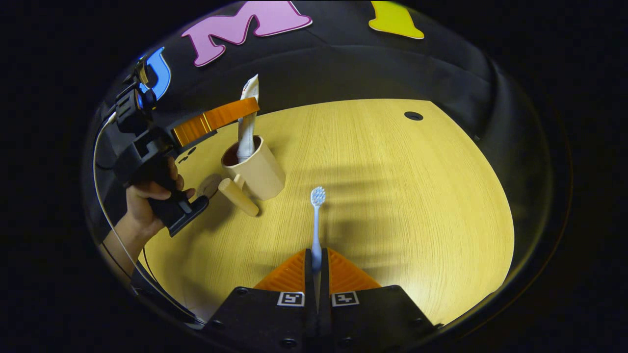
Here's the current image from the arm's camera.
Prompt: distance from camera to the surface at (282, 204)? In millimeters, please. Just the number.
Response: 273

Prompt: Would you say the surface at (330, 108) sits under 900 mm away from the camera?
Response: yes

Prompt: Quick sanity check: the surface at (361, 94) more than 200 mm out from the camera?
Response: yes

